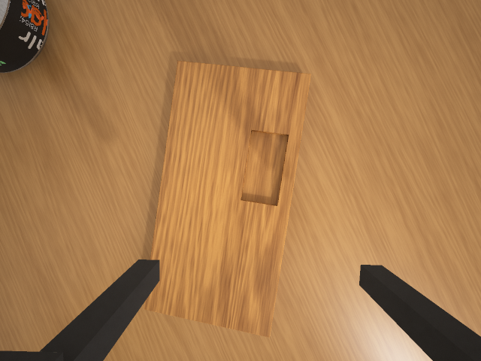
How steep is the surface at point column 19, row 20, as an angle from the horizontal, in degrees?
90
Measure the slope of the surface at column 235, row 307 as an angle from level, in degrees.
0
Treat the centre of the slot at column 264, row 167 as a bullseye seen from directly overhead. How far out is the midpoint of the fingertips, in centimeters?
5
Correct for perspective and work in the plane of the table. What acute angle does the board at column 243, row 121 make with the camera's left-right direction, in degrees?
81
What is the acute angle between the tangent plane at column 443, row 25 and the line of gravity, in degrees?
90
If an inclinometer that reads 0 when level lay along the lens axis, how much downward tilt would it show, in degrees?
84
